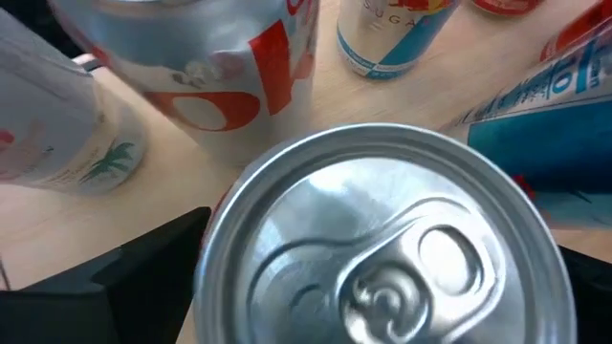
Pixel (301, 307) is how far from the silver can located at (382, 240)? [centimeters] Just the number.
2.0
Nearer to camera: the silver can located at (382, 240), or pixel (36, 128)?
silver can located at (382, 240)
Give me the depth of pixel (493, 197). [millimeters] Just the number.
63
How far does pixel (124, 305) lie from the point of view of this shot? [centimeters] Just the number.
6.2
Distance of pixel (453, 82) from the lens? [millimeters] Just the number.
183
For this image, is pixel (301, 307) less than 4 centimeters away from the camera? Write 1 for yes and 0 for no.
0
